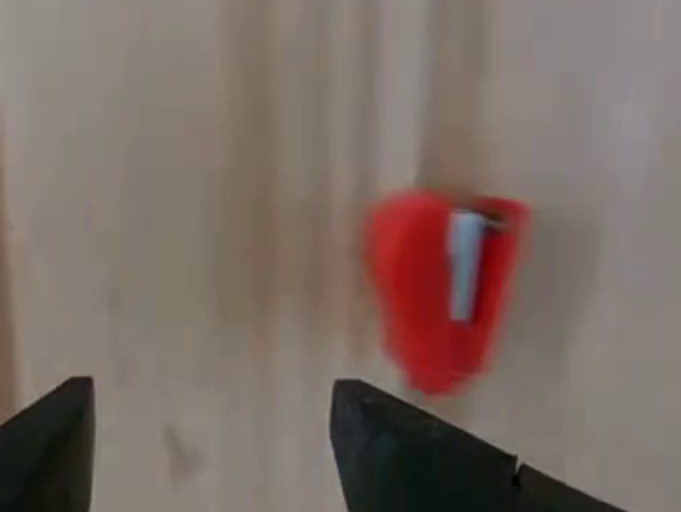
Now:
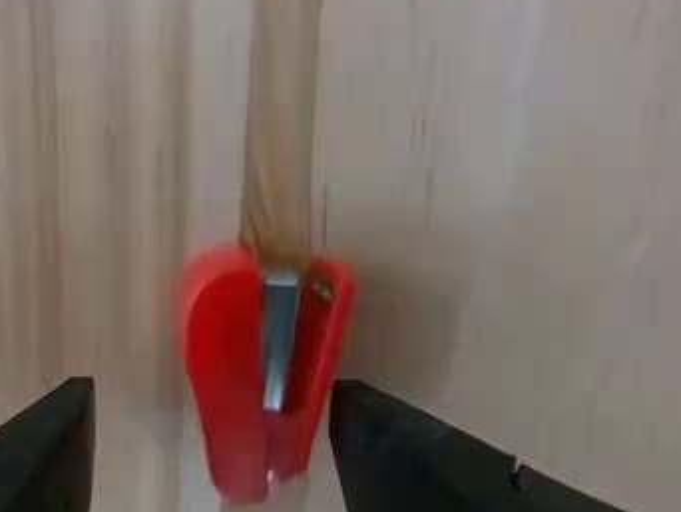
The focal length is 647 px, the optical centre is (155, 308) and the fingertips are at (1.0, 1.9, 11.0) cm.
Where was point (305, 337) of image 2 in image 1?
[482, 257]
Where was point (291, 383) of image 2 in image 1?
[476, 299]
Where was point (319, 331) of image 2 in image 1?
[495, 251]
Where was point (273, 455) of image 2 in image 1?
[460, 355]
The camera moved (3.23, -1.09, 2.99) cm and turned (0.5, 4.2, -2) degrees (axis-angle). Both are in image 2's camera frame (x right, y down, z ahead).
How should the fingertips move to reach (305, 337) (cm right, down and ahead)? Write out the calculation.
In image 1: (482, 257)
Lens distortion: small
With the camera's turn undone = (482, 257) rotated by (-0.5, -4.2, 2) degrees = (426, 275)
Disparity in x = 426 − 305 = 121 px
Pixels from centre = 426 − 155 = 271 px
Depth = (focal length × move right − pixels from centre × move ahead) / disparity = (647 × 3.23 − 271 × 2.99) / 121 = (2089.81 − 810.29) / 121 = 1279.52 / 121 = 10.6 cm
Right of the camera = (x − centre x) × depth / focal length = (305 − 155) × 10.6 / 647 = 2.5 cm
Down from the camera = (y − centre y) × depth / focal length = (337 − 308) × 10.6 / 647 = 0.5 cm
Offset = (right, down, depth) − fingertips = (2.5, 0.5, 10.6) − (1.0, 1.9, 11.0) = (1.5, -1.4, -0.4) cm
Would the fingertips close on that exact spot? maybe
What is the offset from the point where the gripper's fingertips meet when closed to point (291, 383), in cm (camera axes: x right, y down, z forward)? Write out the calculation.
In image 1: (476, 299)
Lens distortion: small
With the camera's turn undone = (476, 299) rotated by (-0.5, -4.2, 2) degrees = (419, 315)
Disparity in x = 419 − 291 = 128 px
Pixels from centre = 419 − 155 = 264 px
Depth = (focal length × move right − pixels from centre × move ahead) / disparity = (647 × 3.23 − 264 × 2.99) / 128 = (2089.81 − 789.36) / 128 = 1300.45 / 128 = 10.2 cm
Right of the camera = (x − centre x) × depth / focal length = (291 − 155) × 10.2 / 647 = 2.1 cm
Down from the camera = (y − centre y) × depth / focal length = (383 − 308) × 10.2 / 647 = 1.2 cm
Offset = (right, down, depth) − fingertips = (2.1, 1.2, 10.2) − (1.0, 1.9, 11.0) = (1.1, -0.7, -0.8) cm
Would the fingertips close on that exact spot? yes
